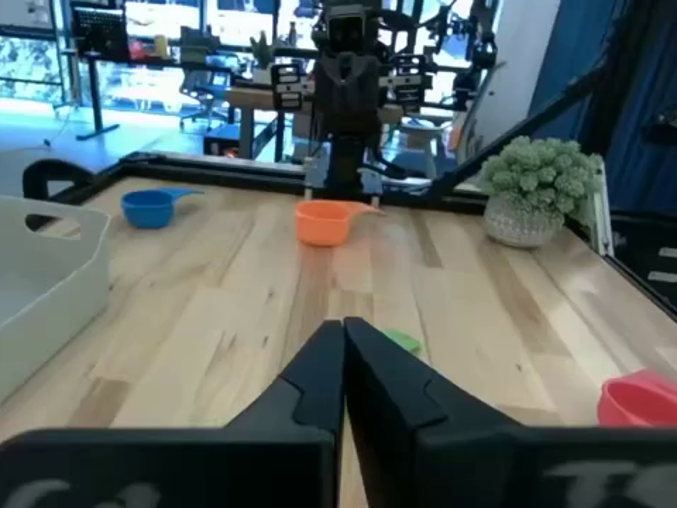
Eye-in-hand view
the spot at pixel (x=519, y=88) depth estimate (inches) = 120.4
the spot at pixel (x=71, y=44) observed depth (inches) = 141.9
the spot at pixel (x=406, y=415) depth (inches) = 2.5
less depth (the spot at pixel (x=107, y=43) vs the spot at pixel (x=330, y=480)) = spot at pixel (x=330, y=480)
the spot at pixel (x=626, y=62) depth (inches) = 25.7
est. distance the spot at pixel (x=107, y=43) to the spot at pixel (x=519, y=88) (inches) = 120.2
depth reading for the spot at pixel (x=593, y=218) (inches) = 25.1
